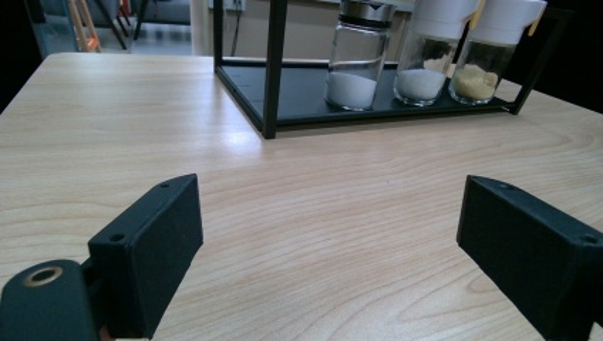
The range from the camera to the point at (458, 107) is 39 centimetres.
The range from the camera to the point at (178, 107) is 31 centimetres.
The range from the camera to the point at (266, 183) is 22 centimetres.
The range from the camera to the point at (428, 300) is 16 centimetres.
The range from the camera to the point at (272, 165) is 25 centimetres.
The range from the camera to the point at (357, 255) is 18 centimetres.
